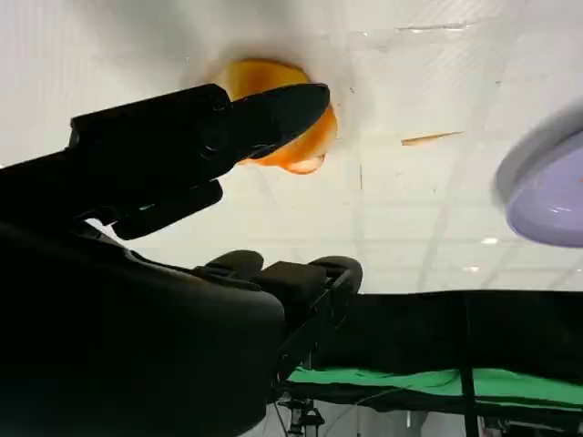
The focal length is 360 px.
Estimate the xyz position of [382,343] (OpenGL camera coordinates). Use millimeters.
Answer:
(211, -285, -832)

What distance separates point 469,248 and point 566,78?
0.244 m

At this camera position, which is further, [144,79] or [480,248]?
[480,248]

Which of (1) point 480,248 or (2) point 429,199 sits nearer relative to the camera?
(2) point 429,199

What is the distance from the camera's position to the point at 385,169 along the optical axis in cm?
30.3

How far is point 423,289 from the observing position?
0.572 m

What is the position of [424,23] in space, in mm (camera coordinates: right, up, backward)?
(70, 106, -188)

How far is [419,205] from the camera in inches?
13.61

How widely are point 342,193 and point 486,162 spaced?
12.4 cm

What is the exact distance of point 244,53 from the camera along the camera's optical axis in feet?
0.706

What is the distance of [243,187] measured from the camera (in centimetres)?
35.0

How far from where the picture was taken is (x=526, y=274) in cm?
47.2

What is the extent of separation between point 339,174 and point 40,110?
0.248m

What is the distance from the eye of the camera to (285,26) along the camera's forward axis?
0.648ft

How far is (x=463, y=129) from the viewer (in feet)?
0.828

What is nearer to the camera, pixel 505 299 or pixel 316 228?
pixel 316 228

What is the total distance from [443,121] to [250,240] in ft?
0.947

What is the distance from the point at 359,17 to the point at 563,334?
84.1 centimetres

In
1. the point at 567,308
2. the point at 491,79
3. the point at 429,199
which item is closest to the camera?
the point at 491,79

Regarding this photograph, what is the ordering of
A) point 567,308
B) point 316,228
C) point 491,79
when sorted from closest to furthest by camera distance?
1. point 491,79
2. point 316,228
3. point 567,308

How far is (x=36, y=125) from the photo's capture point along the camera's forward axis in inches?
11.69

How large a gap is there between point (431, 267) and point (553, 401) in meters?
0.636

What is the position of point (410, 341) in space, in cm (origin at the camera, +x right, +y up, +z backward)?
(27.2, -27.6, -81.7)
